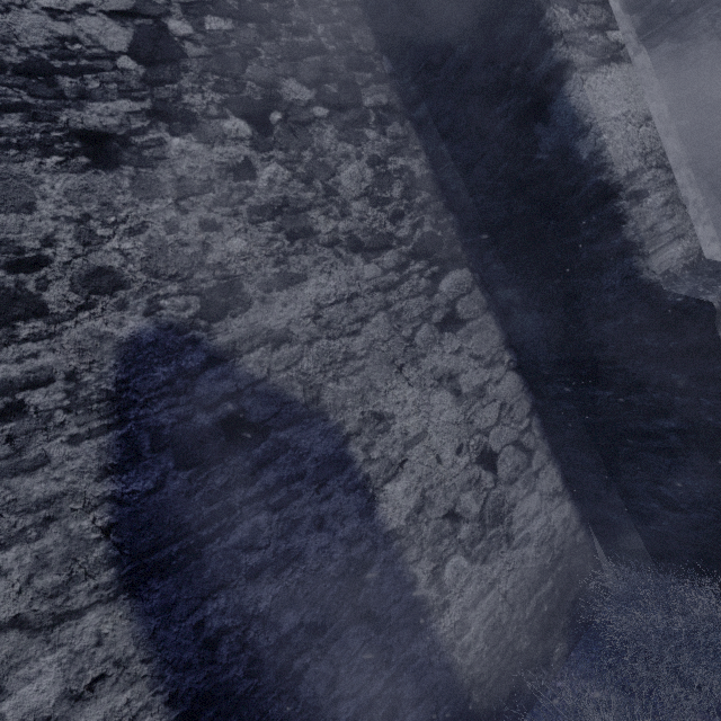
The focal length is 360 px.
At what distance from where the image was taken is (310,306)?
7.29ft

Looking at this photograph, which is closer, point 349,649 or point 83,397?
point 83,397

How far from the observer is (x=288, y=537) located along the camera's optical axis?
198cm

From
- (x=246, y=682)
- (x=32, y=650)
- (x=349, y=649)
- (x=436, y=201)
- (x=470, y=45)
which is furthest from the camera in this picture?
(x=436, y=201)

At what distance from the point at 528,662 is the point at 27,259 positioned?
12.8ft

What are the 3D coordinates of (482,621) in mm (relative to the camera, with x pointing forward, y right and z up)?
(2449, 830, -1772)

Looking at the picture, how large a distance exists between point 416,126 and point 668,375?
2440mm

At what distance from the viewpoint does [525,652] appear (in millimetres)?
2568

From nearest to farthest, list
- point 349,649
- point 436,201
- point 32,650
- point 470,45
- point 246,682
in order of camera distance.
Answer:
point 32,650
point 246,682
point 349,649
point 470,45
point 436,201

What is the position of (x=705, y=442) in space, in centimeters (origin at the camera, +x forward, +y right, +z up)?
(208, 199, -47)

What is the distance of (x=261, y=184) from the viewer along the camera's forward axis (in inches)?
86.4

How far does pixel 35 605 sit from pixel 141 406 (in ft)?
2.93

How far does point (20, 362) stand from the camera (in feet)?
5.24

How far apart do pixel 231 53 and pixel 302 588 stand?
3191mm

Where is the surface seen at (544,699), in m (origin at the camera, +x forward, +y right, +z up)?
(2.32, 1.19, -2.18)

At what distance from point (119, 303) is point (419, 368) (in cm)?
179

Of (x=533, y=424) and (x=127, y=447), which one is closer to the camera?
(x=127, y=447)

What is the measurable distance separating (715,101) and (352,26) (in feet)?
16.3

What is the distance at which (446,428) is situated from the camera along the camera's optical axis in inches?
99.9

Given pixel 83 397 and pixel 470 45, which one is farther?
pixel 470 45

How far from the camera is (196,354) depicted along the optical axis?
191 centimetres

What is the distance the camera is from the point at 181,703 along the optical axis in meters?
1.68

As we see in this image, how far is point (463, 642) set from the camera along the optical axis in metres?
2.36
